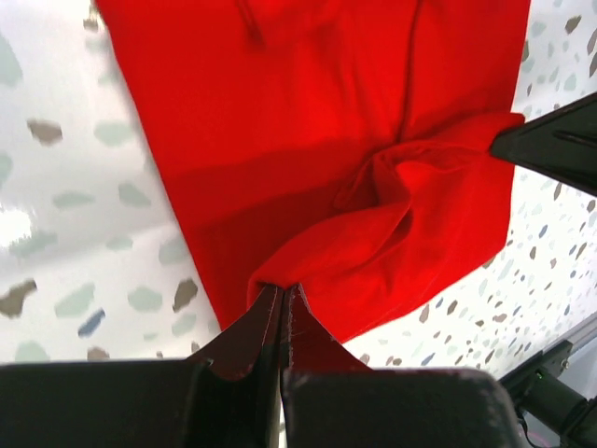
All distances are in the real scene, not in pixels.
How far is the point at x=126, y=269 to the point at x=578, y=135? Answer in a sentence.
My estimate is 0.247 m.
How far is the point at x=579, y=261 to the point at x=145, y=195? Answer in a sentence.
My estimate is 0.538 m.
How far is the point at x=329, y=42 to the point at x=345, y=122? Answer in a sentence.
My estimate is 0.043 m.
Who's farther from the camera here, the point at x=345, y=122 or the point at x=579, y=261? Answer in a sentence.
I think the point at x=579, y=261.
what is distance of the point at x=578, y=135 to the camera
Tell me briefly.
About 0.194 m.
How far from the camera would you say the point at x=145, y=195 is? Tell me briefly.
Roughly 0.170 m from the viewpoint.
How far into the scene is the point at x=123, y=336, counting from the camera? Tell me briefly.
Somewhere near 0.191 m.
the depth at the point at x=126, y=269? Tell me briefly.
About 0.178 m.
